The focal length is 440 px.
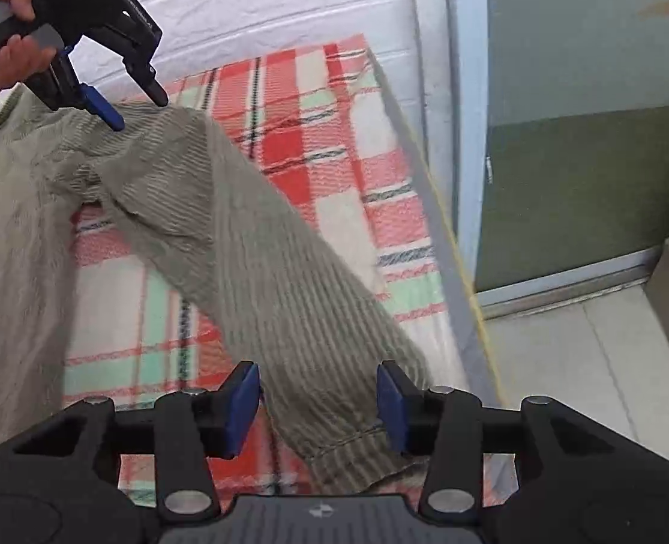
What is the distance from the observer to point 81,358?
0.274m

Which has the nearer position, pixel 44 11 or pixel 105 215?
pixel 44 11

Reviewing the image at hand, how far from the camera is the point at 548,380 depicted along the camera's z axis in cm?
88.7

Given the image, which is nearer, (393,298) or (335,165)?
(393,298)

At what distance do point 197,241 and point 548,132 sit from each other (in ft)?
1.924

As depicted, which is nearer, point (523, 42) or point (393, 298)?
point (393, 298)

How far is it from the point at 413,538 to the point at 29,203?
0.468 meters

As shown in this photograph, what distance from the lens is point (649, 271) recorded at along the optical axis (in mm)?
937

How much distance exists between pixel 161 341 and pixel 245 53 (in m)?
0.380

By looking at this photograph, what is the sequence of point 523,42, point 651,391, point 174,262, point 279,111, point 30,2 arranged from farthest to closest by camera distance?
point 651,391 → point 523,42 → point 279,111 → point 174,262 → point 30,2

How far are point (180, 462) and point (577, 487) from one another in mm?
63

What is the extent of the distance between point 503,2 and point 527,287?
66.1 cm

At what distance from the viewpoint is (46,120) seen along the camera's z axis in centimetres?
46.6

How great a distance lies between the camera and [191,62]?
0.490m

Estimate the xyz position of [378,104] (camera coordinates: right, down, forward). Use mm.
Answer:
(38, -142, 361)

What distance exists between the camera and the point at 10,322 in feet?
0.972

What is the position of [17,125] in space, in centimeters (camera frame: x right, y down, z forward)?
(-43.1, -20.0, 47.8)

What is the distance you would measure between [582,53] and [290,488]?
0.659m

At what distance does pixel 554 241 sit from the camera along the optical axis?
2.800ft

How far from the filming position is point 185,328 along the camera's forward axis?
0.273 metres

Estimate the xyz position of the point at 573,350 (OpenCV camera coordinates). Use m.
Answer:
(0.550, 0.180, 0.914)

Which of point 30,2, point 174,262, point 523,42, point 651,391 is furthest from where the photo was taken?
point 651,391

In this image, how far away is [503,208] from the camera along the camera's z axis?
0.765 metres
